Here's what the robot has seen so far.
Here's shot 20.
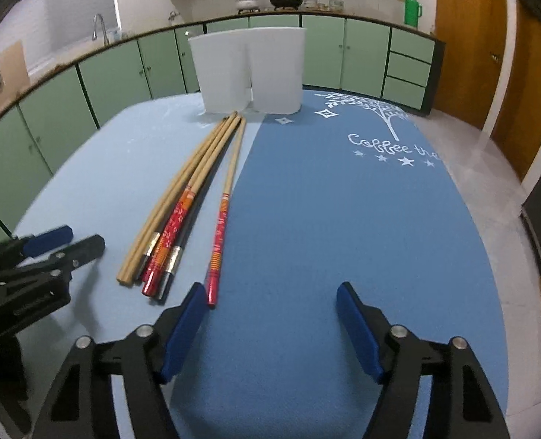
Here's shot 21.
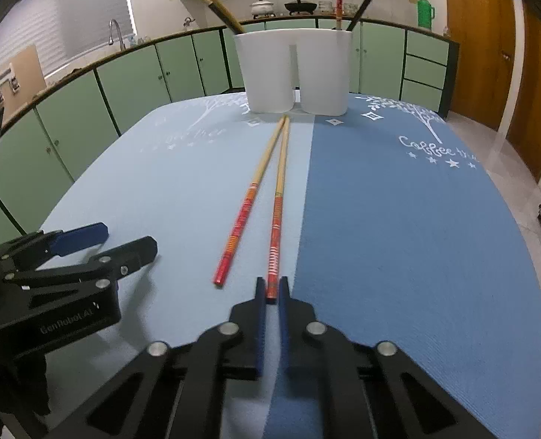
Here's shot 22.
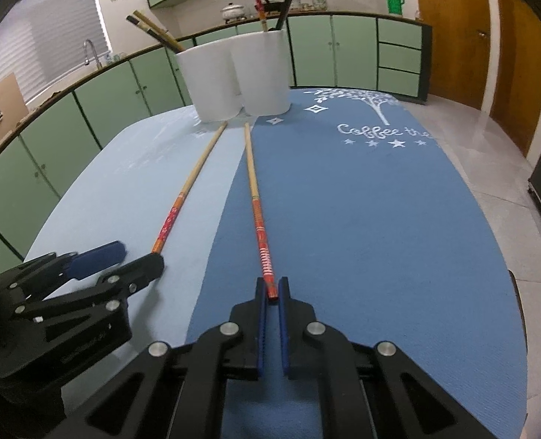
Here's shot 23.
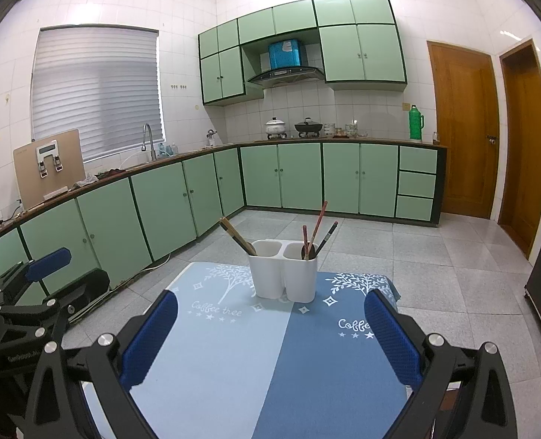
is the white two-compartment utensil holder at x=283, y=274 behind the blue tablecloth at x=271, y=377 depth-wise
Yes
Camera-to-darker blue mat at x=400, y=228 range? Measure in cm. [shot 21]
14.4 cm
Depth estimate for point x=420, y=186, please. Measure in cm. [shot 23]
174.4 cm
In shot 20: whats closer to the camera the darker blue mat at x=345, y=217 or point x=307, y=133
The darker blue mat at x=345, y=217
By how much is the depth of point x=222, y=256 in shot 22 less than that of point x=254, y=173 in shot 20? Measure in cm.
5.0 cm
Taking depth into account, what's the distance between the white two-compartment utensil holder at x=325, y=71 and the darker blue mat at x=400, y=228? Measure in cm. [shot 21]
21.3 cm
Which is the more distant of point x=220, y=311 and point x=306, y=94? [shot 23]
Point x=306, y=94
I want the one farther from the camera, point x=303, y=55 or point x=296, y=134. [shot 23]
Point x=296, y=134
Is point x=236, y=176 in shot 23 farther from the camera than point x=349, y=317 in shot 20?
Yes
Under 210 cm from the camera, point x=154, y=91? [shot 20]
Yes
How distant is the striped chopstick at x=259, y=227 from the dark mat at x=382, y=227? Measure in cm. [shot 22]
8.6 cm
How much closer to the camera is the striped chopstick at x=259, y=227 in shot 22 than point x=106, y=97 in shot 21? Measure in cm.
81.9 cm
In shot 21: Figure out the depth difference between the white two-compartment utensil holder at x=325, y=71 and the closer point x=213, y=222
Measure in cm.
6.9 cm
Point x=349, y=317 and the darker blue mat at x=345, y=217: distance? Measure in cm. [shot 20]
8.4 cm
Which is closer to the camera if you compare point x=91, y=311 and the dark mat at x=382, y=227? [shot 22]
Point x=91, y=311
